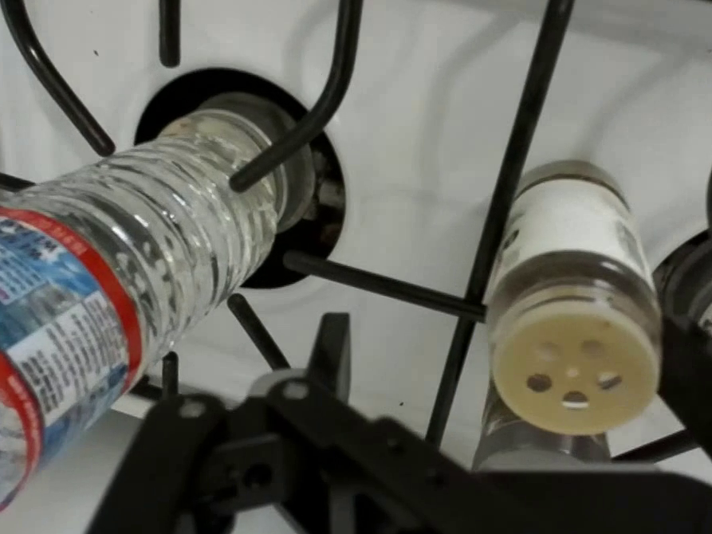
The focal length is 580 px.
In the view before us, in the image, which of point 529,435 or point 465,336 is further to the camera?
point 465,336

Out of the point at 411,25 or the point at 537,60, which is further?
the point at 411,25

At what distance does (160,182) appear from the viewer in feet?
0.607

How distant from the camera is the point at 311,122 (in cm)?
18.6

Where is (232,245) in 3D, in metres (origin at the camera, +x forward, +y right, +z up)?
(0.206, -0.043, 0.008)

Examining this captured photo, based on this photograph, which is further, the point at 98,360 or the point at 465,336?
the point at 465,336

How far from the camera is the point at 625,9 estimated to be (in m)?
0.193

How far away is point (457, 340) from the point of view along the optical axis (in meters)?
0.215

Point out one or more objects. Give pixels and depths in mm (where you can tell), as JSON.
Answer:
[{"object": "stove plate", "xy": [300, 190], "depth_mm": 261}, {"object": "water bottle", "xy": [90, 281]}, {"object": "spice bottle", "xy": [572, 288], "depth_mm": 145}]

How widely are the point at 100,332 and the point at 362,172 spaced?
132mm

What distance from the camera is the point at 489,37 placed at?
0.683ft

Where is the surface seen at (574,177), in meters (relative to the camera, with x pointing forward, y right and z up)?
(0.210, 0.080, 0.033)

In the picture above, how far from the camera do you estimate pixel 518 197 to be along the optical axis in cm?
20.7

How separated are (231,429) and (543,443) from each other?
0.098 metres

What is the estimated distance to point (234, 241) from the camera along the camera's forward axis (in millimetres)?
207

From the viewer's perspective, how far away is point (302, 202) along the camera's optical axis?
266 millimetres

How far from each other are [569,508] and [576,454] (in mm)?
89

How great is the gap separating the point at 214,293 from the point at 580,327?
12.0cm
